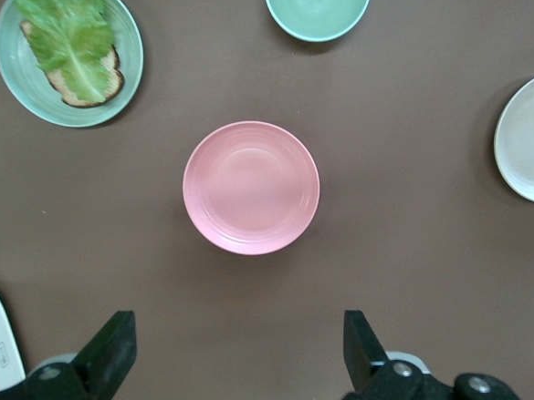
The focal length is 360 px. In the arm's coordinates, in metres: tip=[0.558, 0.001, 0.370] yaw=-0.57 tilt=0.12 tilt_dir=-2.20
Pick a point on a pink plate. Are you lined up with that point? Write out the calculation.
Pink plate: pixel (251, 187)
Going straight down, the gripper lands at: (257, 175)
Offset right in the image: about -0.009 m
Offset up in the image: about -0.017 m
Image right, in the arm's axes = (cos(yaw), sin(yaw)) = (cos(-0.57), sin(-0.57)) = (0.842, -0.540)
Image up, in the arm's axes = (-sin(yaw), cos(yaw)) = (0.540, 0.842)
Move = offset right * image right + offset up * image up = -0.009 * (0.842, -0.540) + (-0.017) * (0.540, 0.842) = (-0.017, -0.009) m
Goal = tip + move = (0.558, 0.001) + (-0.017, -0.009) = (0.541, -0.008) m
Distance to move = sqrt((-0.017)^2 + (-0.009)^2) = 0.019 m
Lined up (within 0.02 m)? 0.019 < 0.02, so yes
